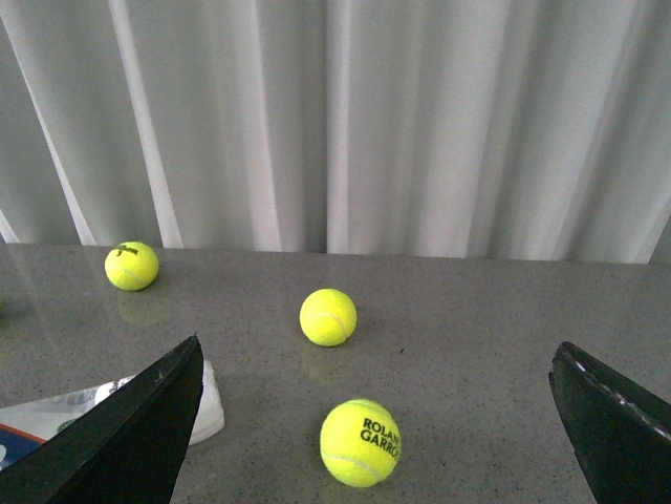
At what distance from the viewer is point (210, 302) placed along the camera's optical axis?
0.580 metres

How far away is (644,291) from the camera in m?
0.612

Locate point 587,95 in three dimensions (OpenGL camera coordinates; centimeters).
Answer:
(33.5, 21.5, -55.1)

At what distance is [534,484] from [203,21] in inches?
24.88

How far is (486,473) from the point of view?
1.194 ft

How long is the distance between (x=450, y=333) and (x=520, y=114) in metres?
0.335

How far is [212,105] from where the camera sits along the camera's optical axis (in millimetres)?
601

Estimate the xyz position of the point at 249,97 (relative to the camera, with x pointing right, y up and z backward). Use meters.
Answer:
(-0.119, 0.218, -0.568)

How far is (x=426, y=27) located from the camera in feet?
1.747

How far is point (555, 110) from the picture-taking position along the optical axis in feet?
1.905

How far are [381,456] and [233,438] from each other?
14.9 cm

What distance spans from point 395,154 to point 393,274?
7.17 inches

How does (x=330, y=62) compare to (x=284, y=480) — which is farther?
(x=330, y=62)

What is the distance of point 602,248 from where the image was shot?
0.702m

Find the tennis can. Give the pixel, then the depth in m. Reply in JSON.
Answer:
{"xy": [63, 413], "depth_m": 0.366}

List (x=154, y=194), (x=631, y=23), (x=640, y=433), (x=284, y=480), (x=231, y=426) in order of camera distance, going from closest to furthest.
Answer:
(x=640, y=433) < (x=284, y=480) < (x=231, y=426) < (x=631, y=23) < (x=154, y=194)

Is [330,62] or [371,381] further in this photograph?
[330,62]

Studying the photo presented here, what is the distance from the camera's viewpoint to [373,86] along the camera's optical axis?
0.560m
